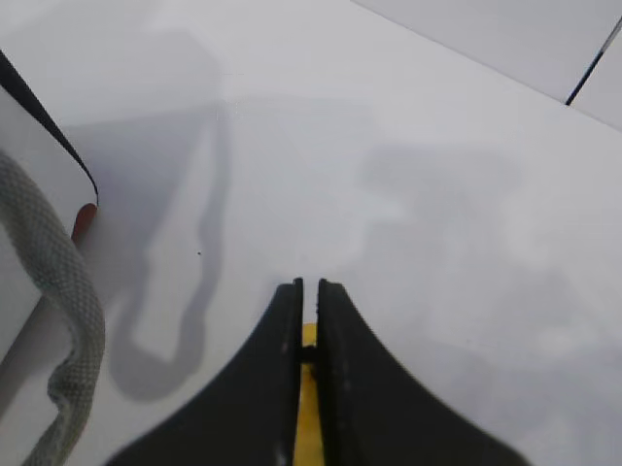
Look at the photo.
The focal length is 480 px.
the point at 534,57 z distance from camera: 0.352 m
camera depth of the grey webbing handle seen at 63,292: 0.151 m
